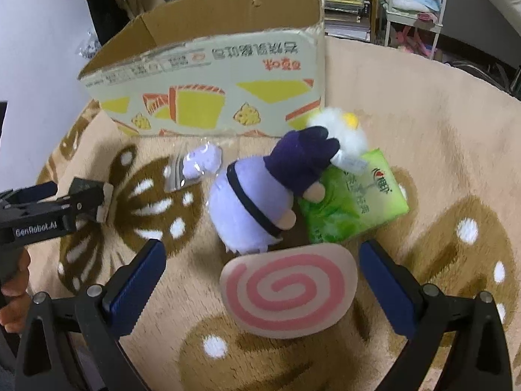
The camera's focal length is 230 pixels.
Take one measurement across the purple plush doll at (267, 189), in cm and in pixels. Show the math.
Real span ≈ 11.0 cm
Edges: (219, 237), (328, 129)
Apparent span = √((328 - 219)² + (237 - 129)²) = 153 px
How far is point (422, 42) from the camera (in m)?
0.744
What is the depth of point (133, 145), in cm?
25.5
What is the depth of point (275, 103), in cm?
17.5
